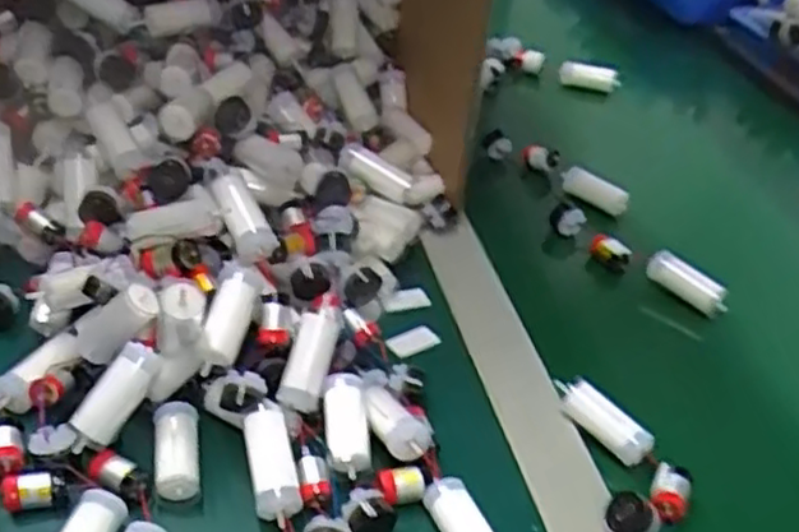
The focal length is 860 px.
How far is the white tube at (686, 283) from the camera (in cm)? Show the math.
Opposite edges: (649, 258), (726, 309)
Real span ~ 6.2 cm
Span in pixels = sqrt((726 - 649)**2 + (309 - 258)**2) = 92 px
Distance = focal length * real span / span in pixels = 860 * 6.2 / 92 = 58.0 cm
